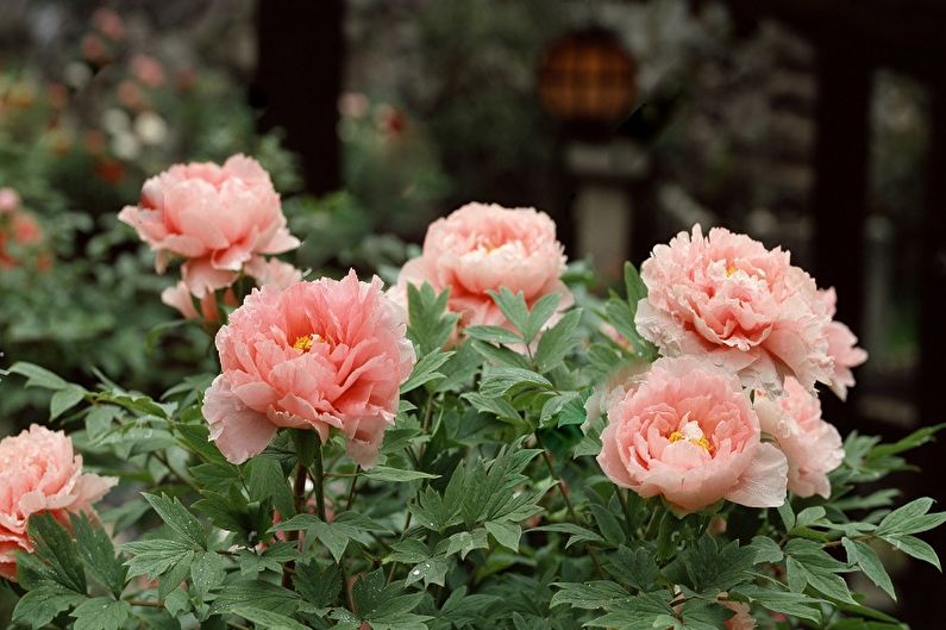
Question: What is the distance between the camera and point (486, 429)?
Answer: 5.3 ft

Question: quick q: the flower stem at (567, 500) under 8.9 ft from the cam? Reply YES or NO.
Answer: YES

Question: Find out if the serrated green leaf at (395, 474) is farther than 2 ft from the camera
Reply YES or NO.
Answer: YES

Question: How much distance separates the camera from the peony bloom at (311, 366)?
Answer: 4.6 ft

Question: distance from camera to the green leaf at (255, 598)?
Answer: 4.8 ft

